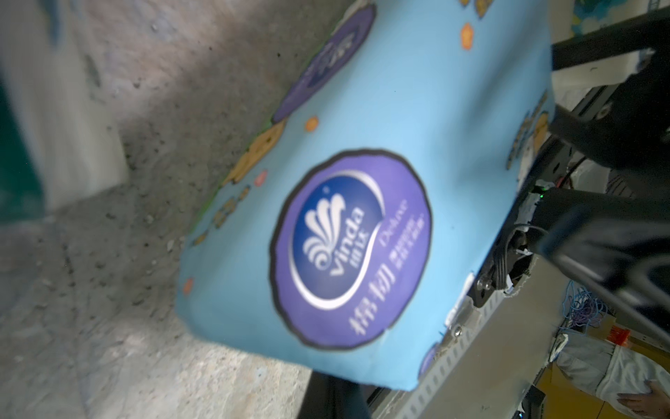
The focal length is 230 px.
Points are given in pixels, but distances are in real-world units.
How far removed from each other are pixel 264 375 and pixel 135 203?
100 millimetres

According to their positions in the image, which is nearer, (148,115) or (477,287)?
(148,115)

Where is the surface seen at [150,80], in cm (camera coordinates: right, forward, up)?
(-5.6, 7.3, 3.9)

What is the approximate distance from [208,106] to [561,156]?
0.322m

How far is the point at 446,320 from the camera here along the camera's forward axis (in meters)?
0.087

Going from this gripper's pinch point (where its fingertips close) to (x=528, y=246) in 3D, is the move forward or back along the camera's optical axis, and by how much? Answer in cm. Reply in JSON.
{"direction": "forward", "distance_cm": 12.9}

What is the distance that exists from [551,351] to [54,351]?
0.737 m

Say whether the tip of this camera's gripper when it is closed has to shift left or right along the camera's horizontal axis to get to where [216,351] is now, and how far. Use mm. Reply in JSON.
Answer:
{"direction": "left", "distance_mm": 52}

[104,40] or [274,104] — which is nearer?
[104,40]

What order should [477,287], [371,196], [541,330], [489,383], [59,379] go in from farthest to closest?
[541,330], [489,383], [477,287], [59,379], [371,196]

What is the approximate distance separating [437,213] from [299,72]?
0.074 meters

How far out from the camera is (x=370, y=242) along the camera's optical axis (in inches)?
2.39

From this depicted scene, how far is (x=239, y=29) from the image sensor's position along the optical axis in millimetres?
82

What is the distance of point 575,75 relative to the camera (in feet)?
0.356

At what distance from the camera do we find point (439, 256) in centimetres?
7.6

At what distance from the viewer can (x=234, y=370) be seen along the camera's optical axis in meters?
0.114

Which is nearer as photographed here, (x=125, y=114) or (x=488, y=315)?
(x=125, y=114)

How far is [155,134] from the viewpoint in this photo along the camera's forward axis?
0.252 feet

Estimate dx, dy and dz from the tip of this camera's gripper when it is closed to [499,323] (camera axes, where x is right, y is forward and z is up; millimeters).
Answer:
(209, 193, -75)

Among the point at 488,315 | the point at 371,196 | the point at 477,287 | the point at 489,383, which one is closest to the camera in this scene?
the point at 371,196

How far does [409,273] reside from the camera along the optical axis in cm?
7.0

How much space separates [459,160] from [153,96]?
0.098 metres

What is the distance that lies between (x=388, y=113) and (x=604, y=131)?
0.141m

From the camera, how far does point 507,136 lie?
0.085 meters

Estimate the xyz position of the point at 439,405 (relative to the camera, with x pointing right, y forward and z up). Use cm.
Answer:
(11.7, 25.0, -19.2)

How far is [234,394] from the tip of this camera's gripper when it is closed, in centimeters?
6.3

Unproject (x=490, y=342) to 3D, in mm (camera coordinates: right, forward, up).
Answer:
(195, 286, -147)
